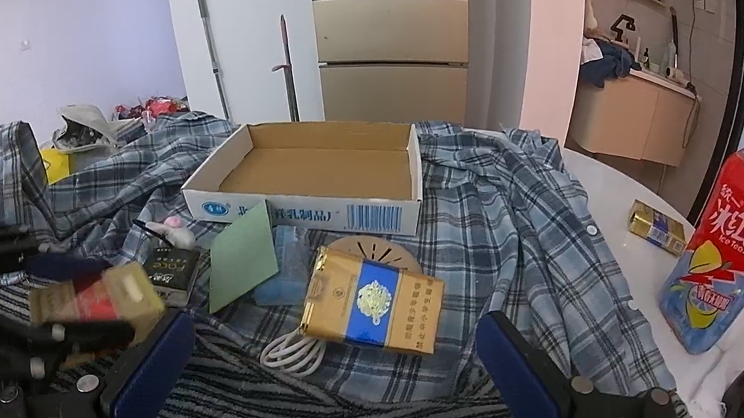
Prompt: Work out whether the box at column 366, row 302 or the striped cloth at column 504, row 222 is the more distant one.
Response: striped cloth

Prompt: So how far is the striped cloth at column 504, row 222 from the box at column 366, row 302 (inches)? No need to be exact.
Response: 7

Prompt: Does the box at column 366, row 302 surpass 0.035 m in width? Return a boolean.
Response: True

